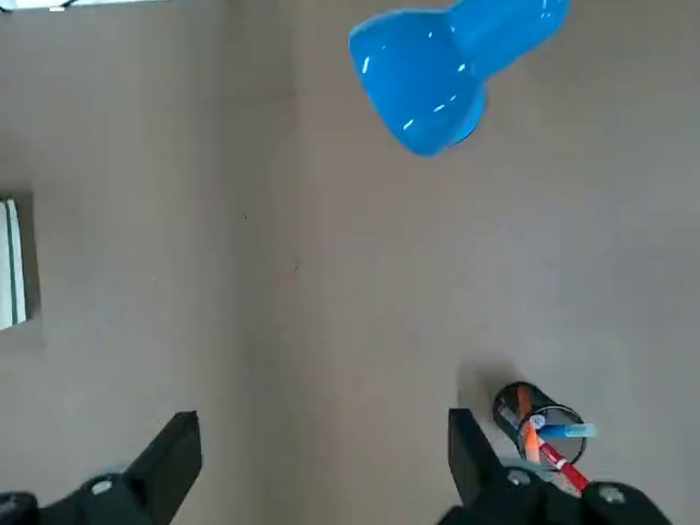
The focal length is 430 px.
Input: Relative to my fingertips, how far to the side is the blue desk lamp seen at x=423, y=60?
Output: 5.6 cm to the right
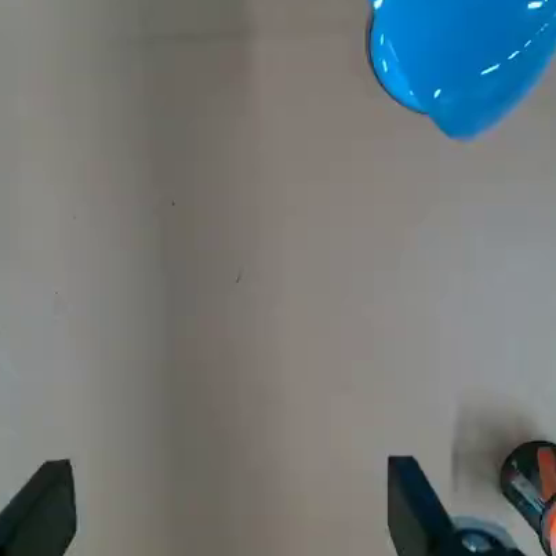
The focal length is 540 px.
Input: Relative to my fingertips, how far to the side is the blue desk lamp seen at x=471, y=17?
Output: 9.5 cm to the right
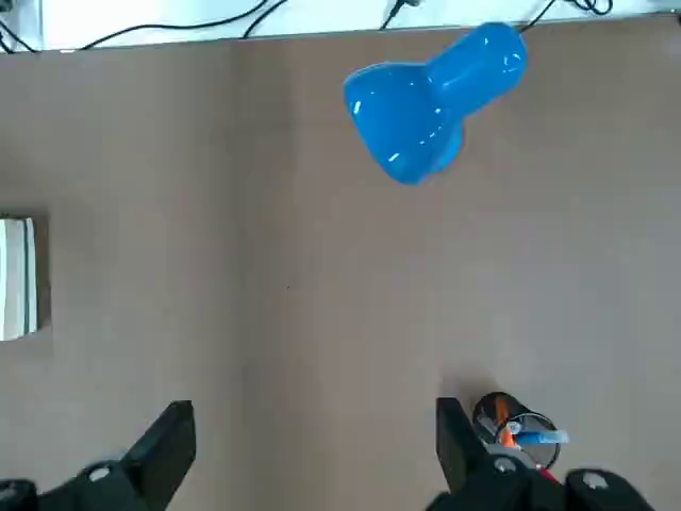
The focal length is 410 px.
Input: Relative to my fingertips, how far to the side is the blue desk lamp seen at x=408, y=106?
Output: 6.0 cm to the right
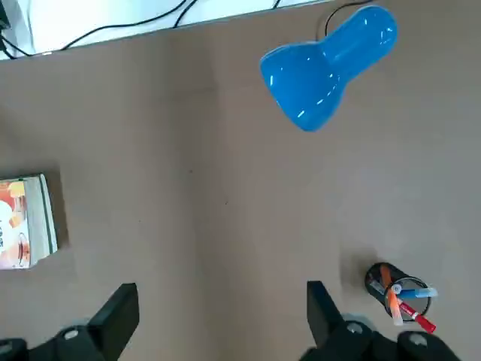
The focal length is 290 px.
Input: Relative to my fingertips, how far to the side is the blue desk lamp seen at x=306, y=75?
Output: 7.6 cm to the right
